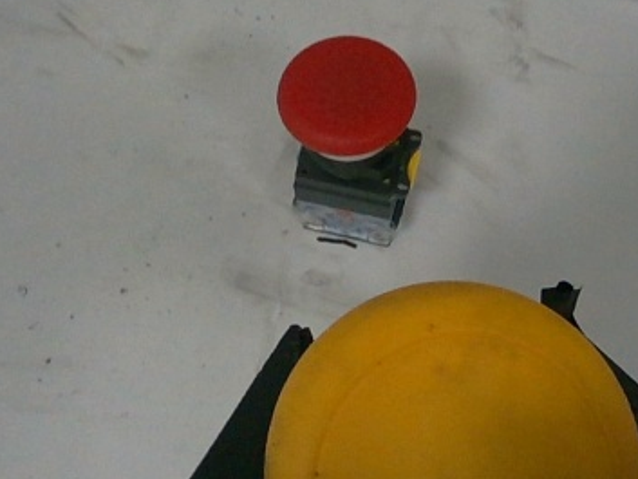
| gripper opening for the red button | 3.8 centimeters. |
